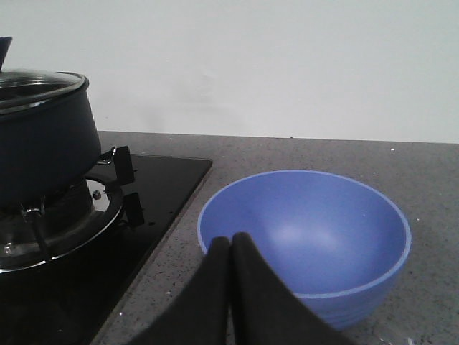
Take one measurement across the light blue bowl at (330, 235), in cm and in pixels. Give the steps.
Physical size ≈ 15.0 cm
Opposite edges: (228, 185), (394, 282)
Size in pixels = √((394 − 228)² + (282 − 185)²) = 192 px
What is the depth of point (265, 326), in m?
0.065
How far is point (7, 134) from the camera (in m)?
0.273
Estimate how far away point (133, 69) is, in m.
0.594
